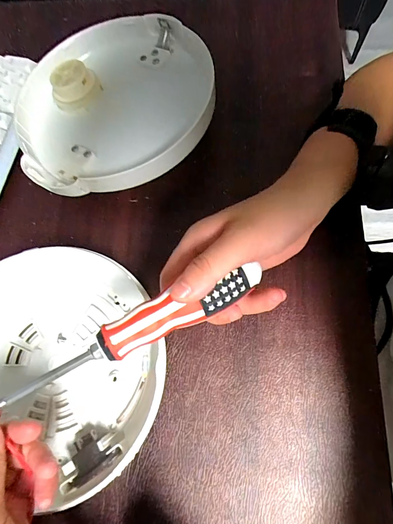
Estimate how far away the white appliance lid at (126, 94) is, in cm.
32.2
